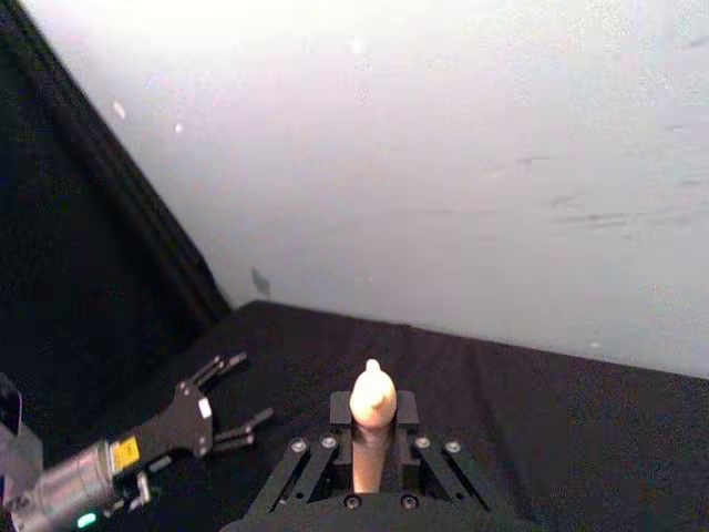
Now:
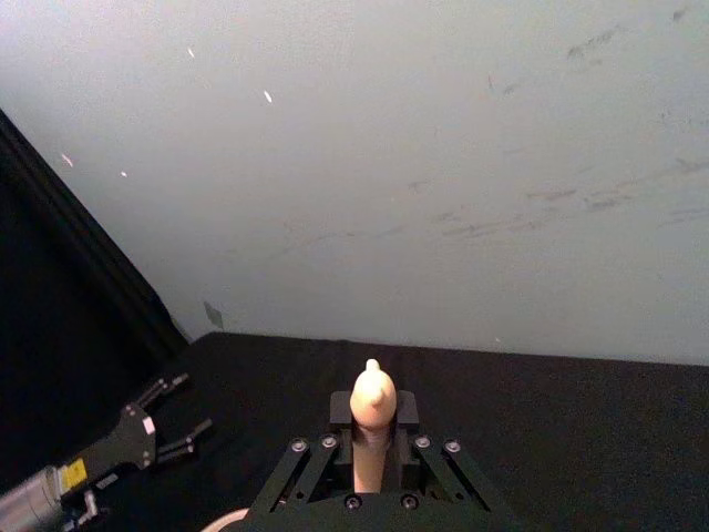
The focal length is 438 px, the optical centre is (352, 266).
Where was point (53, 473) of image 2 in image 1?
[105, 450]
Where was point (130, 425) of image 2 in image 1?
[184, 405]
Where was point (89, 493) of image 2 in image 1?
[141, 476]
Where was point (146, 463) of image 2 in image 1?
[203, 451]
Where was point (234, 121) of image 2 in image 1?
[311, 74]
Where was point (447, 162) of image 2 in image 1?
[578, 135]
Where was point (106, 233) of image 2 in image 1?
[155, 190]
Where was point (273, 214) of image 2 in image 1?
[342, 183]
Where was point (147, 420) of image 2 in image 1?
[203, 402]
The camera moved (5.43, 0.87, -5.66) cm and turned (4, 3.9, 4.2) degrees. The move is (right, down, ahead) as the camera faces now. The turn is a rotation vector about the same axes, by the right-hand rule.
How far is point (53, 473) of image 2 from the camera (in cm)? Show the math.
In image 1: (105, 450)
Lens distortion: small
Corrected for the turn = (105, 450) rotated by (-4, -3.9, -4.2) degrees = (71, 516)
Disparity in y = 516 - 473 = 43 px
Pixels from centre = 516 - 266 = 250 px
Depth = (focal length * move down - pixels from centre * move ahead) / disparity = (438 * 0.87 - 250 * (-5.66)) / 43 = (381.06 - (-1415)) / 43 = 1796.06 / 43 = 41.8 cm
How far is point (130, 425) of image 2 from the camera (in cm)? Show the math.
In image 1: (184, 405)
Lens distortion: small
Corrected for the turn = (184, 405) rotated by (-4, -3.9, -4.2) degrees = (156, 458)
Disparity in y = 458 - 425 = 33 px
Pixels from centre = 458 - 266 = 192 px
Depth = (focal length * move down - pixels from centre * move ahead) / disparity = (438 * 0.87 - 192 * (-5.66)) / 33 = (381.06 - (-1086.72)) / 33 = 1467.78 / 33 = 44.5 cm
